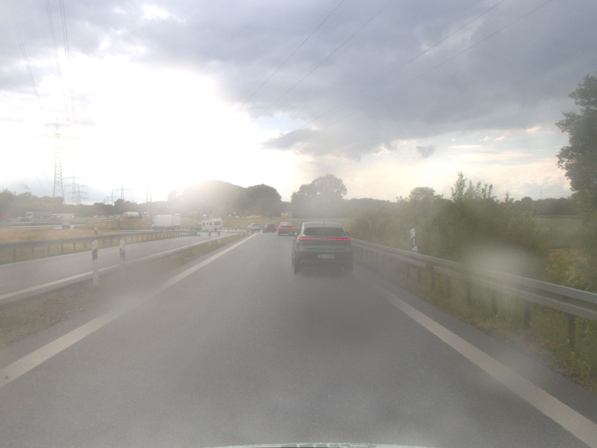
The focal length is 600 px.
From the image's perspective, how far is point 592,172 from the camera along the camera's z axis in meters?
76.6

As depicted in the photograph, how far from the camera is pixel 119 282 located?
15.0m

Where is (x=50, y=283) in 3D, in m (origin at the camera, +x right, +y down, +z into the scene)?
(-6.29, 1.44, 15.30)

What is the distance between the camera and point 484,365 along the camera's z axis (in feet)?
21.5

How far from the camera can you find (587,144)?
78.3m

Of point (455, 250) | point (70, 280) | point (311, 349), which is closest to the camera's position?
point (311, 349)

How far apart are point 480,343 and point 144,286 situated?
9563mm

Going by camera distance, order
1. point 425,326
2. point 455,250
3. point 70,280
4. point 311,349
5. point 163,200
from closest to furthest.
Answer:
point 311,349 → point 425,326 → point 163,200 → point 70,280 → point 455,250

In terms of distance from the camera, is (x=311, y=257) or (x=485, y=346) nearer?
(x=485, y=346)

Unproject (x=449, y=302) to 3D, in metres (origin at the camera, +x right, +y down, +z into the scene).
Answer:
(2.94, 1.46, 11.77)

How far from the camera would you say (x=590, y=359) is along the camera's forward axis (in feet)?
22.0

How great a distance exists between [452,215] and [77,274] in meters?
12.3

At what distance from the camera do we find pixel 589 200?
989 centimetres

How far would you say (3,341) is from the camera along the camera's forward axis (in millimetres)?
8008

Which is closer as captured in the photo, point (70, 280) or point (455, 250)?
point (70, 280)

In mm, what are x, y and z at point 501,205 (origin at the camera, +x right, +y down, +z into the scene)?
(5951, -522, 17643)

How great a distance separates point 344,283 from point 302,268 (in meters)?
1.23

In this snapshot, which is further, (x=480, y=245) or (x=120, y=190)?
(x=480, y=245)

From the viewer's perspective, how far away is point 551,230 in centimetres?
1746

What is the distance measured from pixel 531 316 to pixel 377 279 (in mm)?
7613

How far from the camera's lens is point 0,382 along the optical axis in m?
5.78

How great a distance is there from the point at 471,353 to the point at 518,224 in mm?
9708

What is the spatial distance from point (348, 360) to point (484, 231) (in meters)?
11.3
